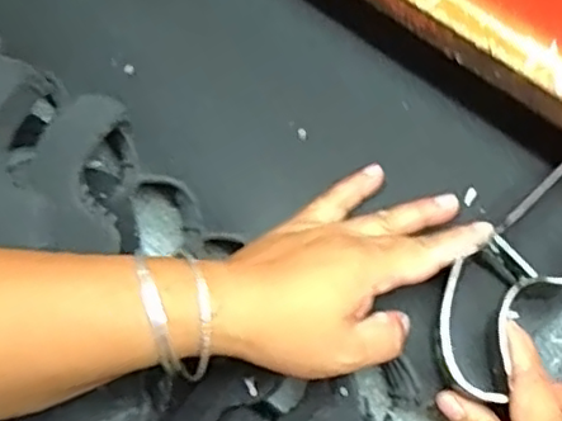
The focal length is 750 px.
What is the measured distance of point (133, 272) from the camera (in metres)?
0.367

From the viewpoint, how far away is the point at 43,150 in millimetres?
438

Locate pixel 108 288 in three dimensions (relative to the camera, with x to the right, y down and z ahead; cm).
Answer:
(-8.1, 3.7, 35.6)

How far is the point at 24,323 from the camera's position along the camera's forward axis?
0.339 m

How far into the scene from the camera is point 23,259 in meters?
0.354

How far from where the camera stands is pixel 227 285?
36.7 cm

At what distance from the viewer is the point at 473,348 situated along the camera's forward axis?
41.5 cm

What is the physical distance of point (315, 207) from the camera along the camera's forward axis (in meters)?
0.429

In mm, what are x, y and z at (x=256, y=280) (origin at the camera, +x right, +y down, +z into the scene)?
(-12, 35, 372)

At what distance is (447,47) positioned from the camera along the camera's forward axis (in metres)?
0.431

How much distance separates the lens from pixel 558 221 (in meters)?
0.442

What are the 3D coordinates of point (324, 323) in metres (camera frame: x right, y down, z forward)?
(0.021, 0.055, 0.366)
